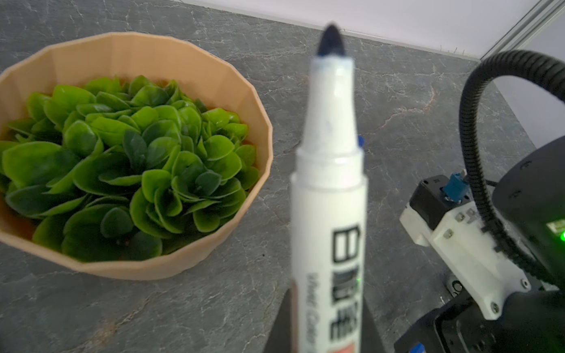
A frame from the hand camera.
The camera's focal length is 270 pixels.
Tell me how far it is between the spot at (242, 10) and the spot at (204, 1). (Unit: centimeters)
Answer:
5.6 cm
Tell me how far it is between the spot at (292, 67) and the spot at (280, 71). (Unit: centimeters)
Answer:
2.1 cm
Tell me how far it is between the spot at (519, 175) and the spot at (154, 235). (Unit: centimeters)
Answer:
16.8 cm
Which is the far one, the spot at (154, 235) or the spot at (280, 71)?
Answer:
the spot at (280, 71)
